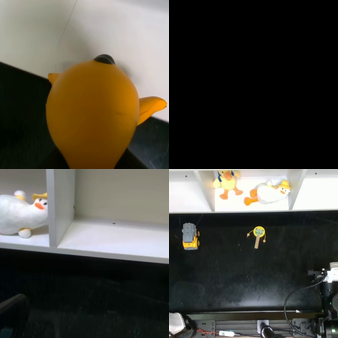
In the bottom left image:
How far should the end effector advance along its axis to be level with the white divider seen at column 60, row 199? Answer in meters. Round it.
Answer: 0.24 meters
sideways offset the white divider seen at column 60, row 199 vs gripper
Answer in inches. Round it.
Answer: 4 inches to the left
